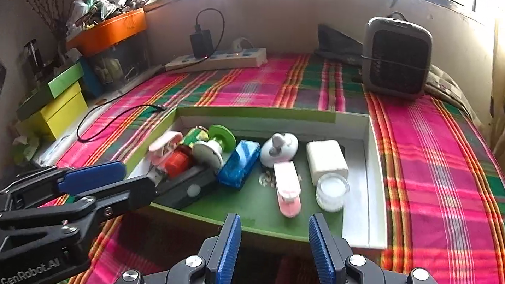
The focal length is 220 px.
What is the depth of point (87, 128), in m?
0.344
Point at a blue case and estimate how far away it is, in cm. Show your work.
Location: (238, 167)
Edges: (229, 157), (251, 170)
Size in pixels = √((251 - 229)² + (170 - 157)²) = 26 px
Physical size ≈ 2.5 cm
Distance = focal length × physical size / size in pixels = 220 × 2.5 / 26 = 21.2 cm
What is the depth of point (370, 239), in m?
0.152
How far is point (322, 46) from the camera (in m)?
0.460
